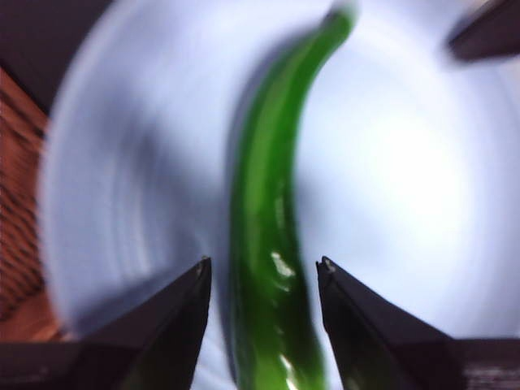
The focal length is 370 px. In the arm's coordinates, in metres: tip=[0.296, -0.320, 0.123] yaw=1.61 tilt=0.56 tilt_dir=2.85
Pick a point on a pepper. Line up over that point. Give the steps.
Pepper: at (275, 345)
Where the gripper would land: (257, 268)
Offset right in the image ≈ 0.008 m
Offset up in the image ≈ -0.030 m
Image right, in the arm's axes = (cos(yaw), sin(yaw)) = (cos(1.61), sin(1.61)) = (-0.039, 0.999)
Image up, in the arm's axes = (-sin(yaw), cos(yaw)) = (-0.999, -0.039)
Move = offset right · image right + offset up · image up = 0.008 · (-0.039, 0.999) + (-0.030) · (-0.999, -0.039) = (0.030, 0.009) m
New position = tip + move = (0.296, -0.320) + (0.030, 0.009) = (0.326, -0.311) m
Length of the move = √(0.030² + 0.009²) = 0.031 m
Lined up already (within 0.02 m)? 0.031 ≥ 0.02, so no
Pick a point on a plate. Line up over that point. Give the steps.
Plate: at (409, 160)
Where the gripper would land: (257, 268)
Offset right in the image ≈ 0.084 m
Offset up in the image ≈ 0.054 m
Image right, in the arm's axes = (cos(yaw), sin(yaw)) = (cos(1.61), sin(1.61)) = (-0.039, 0.999)
Image up, in the arm's axes = (-sin(yaw), cos(yaw)) = (-0.999, -0.039)
Move = offset right · image right + offset up · image up = 0.084 · (-0.039, 0.999) + 0.054 · (-0.999, -0.039) = (-0.057, 0.082) m
New position = tip + move = (0.296, -0.320) + (-0.057, 0.082) = (0.239, -0.238) m
Length of the move = √((-0.057)² + 0.082²) = 0.100 m
Lined up already (within 0.02 m)? 0.100 ≥ 0.02, so no
